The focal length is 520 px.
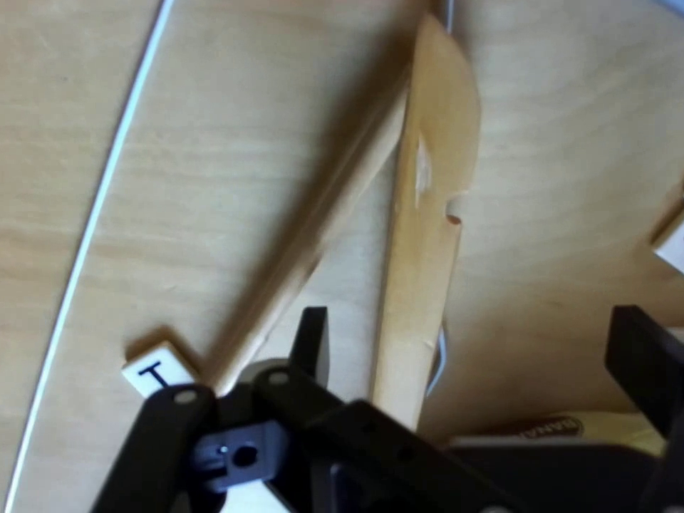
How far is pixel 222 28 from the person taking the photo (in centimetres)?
14.1

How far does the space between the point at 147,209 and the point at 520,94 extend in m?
0.114

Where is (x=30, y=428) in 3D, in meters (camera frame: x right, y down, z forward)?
(-0.111, 0.062, 0.194)

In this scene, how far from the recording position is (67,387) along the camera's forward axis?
7.37 inches

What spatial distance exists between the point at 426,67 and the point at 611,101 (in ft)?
0.189

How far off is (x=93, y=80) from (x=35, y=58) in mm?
15

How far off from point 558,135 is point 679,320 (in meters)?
0.081

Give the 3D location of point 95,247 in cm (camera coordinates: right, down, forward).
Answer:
(-7.6, -0.3, 16.6)

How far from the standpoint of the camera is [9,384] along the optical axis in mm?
186

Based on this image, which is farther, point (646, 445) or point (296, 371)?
point (646, 445)

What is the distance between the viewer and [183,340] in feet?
0.587

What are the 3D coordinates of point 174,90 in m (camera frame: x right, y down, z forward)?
(-0.046, -0.046, 0.147)

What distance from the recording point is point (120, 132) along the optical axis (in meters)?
0.152

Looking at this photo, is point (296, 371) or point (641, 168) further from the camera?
point (641, 168)

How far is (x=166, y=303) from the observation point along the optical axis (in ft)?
0.569

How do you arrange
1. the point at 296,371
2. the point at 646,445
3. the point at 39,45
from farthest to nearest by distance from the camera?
1. the point at 646,445
2. the point at 39,45
3. the point at 296,371

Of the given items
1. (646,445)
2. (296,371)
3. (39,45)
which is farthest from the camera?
(646,445)

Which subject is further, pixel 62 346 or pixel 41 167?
pixel 62 346

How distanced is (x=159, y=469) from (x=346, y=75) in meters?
0.107

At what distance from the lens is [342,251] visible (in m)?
0.165

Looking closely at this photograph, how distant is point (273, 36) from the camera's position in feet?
0.463

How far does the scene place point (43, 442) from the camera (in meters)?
0.197

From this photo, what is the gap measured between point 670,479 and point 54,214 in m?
0.166
